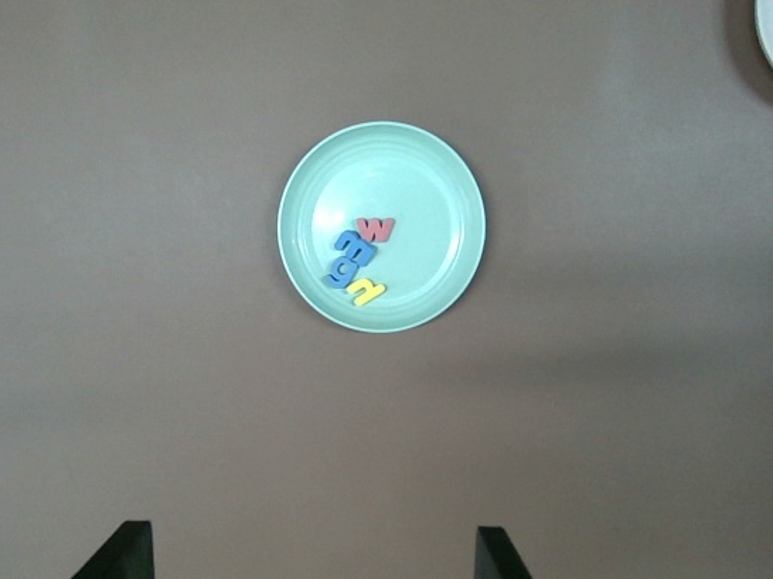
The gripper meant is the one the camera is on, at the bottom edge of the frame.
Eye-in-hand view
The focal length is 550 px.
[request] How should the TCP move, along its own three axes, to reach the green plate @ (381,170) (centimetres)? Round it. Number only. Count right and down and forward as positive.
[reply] [4, -20, 39]
